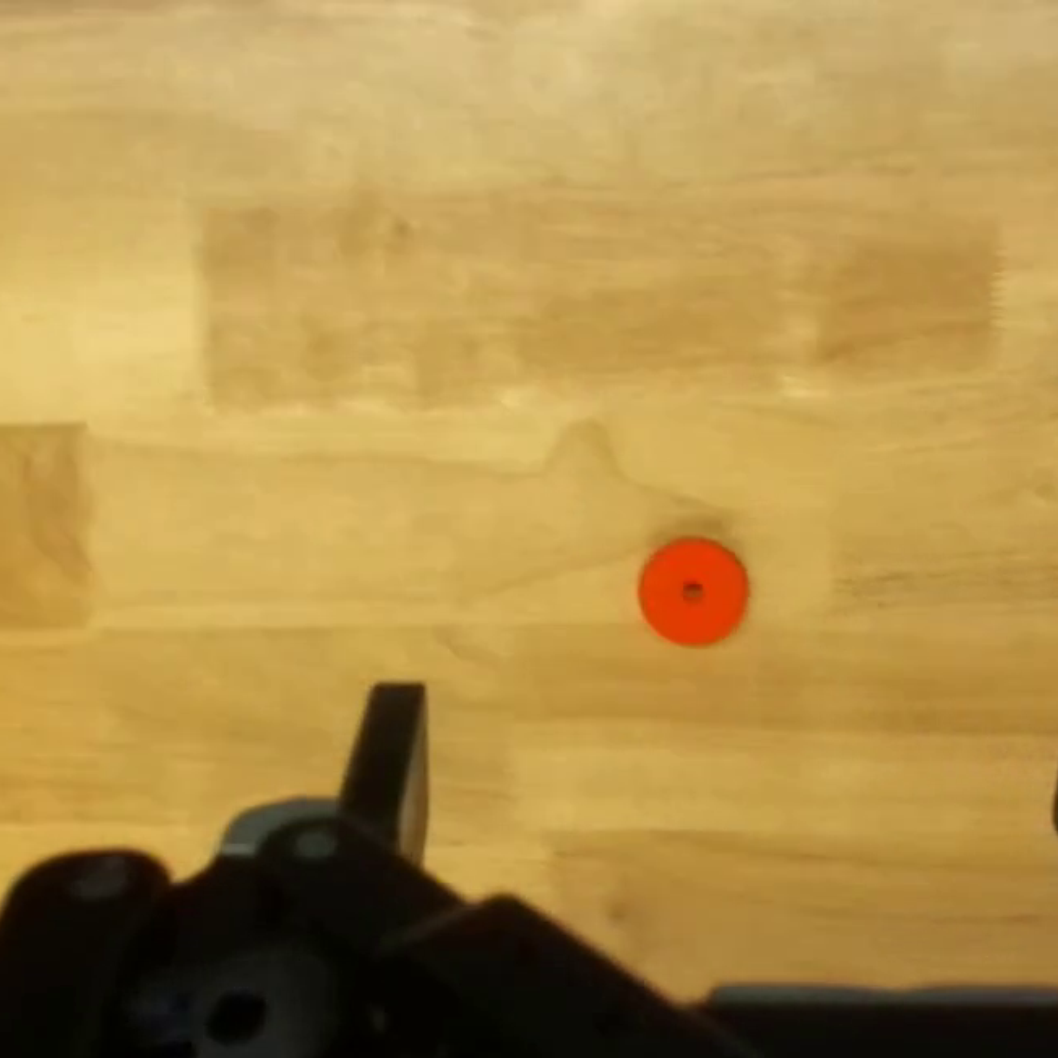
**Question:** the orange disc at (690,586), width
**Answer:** 3.7 cm.

